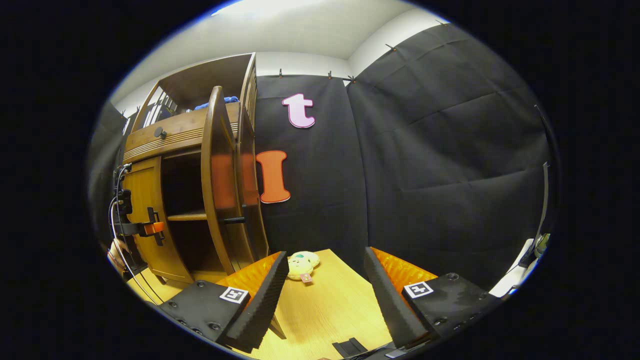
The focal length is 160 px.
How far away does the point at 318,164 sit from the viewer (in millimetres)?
1001

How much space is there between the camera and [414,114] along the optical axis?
0.684 metres

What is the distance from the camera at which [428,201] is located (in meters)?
0.640

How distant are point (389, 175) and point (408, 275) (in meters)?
0.864

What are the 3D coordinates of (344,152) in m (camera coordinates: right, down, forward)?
(0.154, -0.233, 1.042)

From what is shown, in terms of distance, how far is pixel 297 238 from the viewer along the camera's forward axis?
3.097 ft

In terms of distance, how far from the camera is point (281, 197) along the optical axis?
934 mm

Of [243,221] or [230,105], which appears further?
[230,105]

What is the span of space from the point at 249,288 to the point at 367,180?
40.33 inches

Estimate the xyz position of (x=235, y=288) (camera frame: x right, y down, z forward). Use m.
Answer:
(-0.054, 0.075, 0.069)

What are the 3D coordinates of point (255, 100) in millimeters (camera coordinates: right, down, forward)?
(-440, -627, 863)

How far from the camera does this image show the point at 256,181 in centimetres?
84.2

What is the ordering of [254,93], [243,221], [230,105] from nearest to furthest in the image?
[243,221]
[230,105]
[254,93]

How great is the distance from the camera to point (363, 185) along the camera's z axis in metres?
1.038

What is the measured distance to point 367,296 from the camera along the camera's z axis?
0.410 meters

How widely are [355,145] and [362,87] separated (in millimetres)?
597

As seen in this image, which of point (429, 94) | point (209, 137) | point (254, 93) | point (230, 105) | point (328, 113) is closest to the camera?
point (209, 137)

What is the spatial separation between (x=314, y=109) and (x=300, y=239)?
3.290ft

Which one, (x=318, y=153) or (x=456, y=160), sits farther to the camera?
(x=318, y=153)

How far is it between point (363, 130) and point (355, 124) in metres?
0.087

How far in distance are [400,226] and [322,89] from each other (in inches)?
48.83

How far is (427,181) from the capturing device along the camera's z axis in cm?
65.0

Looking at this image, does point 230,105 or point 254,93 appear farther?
point 254,93
